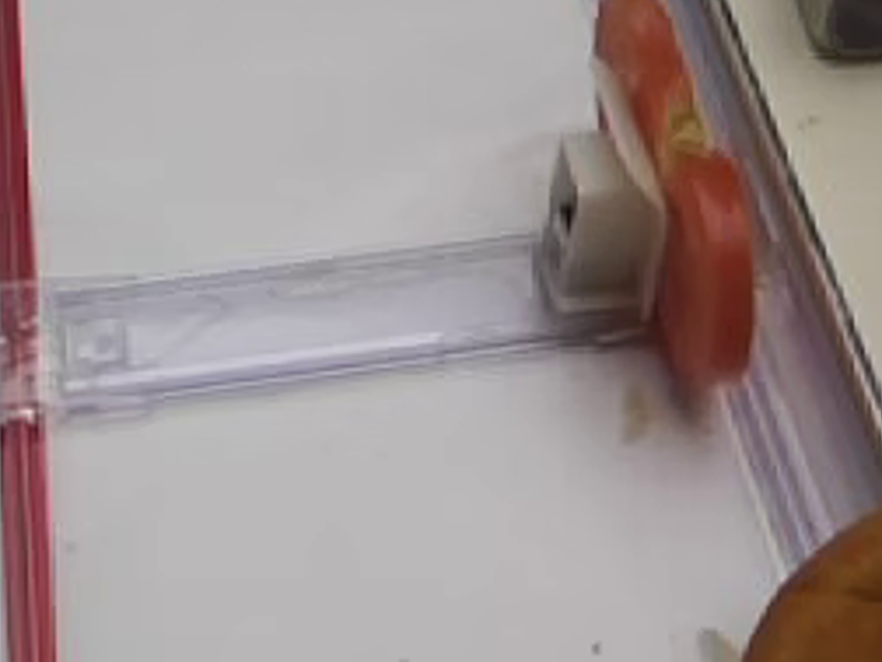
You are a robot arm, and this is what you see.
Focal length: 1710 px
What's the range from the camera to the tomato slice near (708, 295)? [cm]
Approximately 34.9 cm.

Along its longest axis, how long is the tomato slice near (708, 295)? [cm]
Approximately 4.9 cm.

